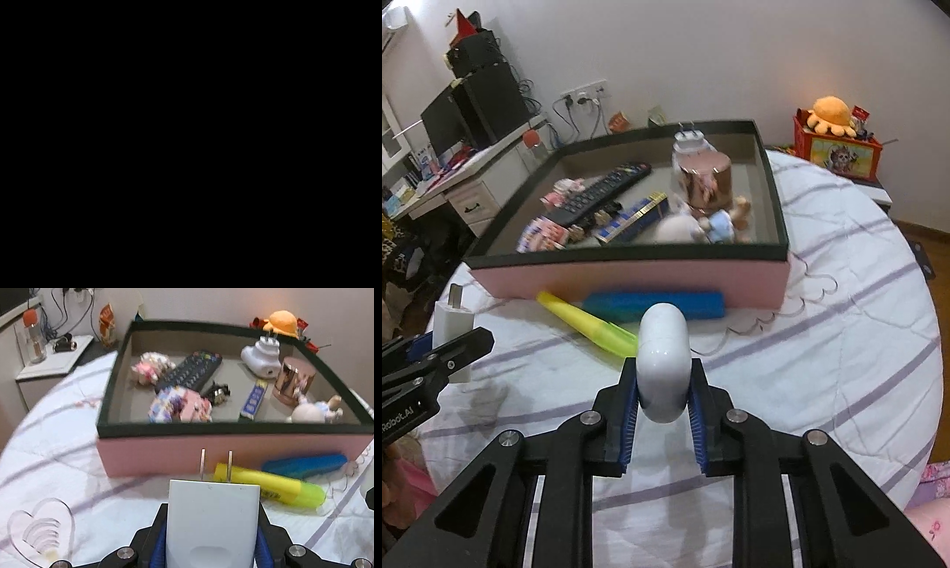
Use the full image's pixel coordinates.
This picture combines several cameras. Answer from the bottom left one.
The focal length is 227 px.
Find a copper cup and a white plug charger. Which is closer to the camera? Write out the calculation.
Copper cup: at (294, 379), depth ≈ 26.4 cm
White plug charger: at (211, 533), depth ≈ 9.0 cm
Comparison: 9.0 < 26.4
Answer: white plug charger
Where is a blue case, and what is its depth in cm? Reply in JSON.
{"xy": [304, 462], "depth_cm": 20.1}
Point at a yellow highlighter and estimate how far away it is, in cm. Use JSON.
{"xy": [272, 490], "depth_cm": 18.4}
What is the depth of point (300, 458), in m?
0.207
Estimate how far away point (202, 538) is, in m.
0.089
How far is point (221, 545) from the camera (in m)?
0.089
